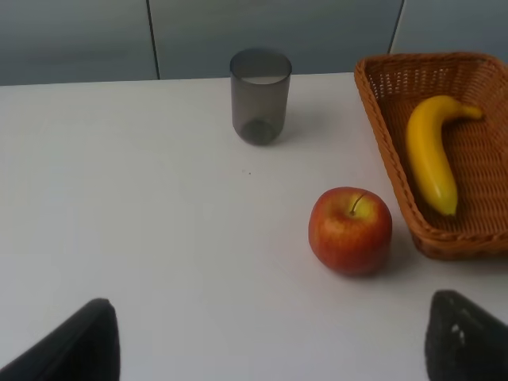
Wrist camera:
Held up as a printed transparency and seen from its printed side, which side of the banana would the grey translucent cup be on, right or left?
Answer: left
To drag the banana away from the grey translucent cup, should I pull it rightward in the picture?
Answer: yes
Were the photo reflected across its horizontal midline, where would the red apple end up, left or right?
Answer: right
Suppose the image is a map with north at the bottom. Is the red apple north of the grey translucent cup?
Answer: yes
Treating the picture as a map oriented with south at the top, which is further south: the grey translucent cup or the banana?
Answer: the grey translucent cup
